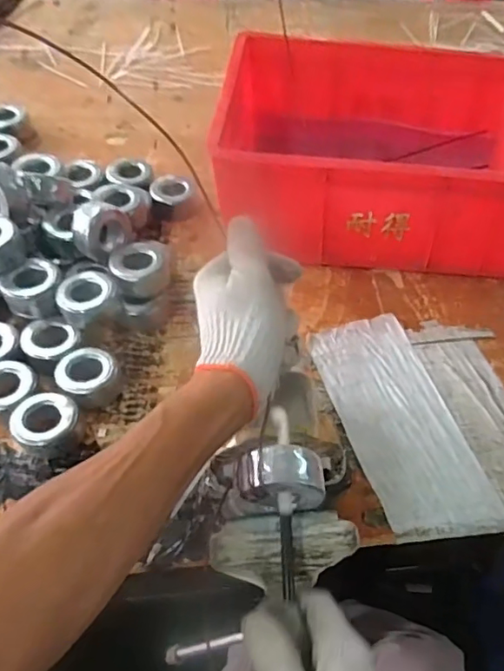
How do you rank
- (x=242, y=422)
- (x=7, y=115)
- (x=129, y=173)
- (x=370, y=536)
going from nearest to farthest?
(x=242, y=422), (x=370, y=536), (x=129, y=173), (x=7, y=115)

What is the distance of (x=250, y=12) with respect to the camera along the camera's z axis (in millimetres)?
1318

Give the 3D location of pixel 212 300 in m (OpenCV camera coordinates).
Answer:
(-0.024, -0.020, 0.421)

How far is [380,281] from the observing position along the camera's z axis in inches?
28.86

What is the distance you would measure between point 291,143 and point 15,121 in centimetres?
41.8

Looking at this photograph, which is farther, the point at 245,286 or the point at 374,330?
the point at 374,330

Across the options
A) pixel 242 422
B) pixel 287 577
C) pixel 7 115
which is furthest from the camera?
pixel 7 115

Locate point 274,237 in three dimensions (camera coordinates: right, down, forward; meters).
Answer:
(0.036, -0.113, 0.719)

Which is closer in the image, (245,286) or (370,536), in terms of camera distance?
(245,286)

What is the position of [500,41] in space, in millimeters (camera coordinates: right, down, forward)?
(530, -594, 1195)

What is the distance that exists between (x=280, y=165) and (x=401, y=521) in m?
0.418

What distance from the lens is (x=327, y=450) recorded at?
1.350 ft

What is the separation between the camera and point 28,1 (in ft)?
4.386

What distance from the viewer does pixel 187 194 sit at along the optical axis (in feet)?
2.778

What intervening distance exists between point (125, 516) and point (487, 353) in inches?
19.13

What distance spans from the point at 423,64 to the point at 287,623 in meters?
0.802

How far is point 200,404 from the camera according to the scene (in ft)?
1.228

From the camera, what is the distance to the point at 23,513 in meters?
0.314

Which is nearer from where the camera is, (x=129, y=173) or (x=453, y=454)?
(x=453, y=454)

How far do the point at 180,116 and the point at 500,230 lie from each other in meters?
0.599

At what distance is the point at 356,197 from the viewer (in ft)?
2.227

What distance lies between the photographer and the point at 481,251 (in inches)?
27.44

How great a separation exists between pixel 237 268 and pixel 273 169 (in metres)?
0.277
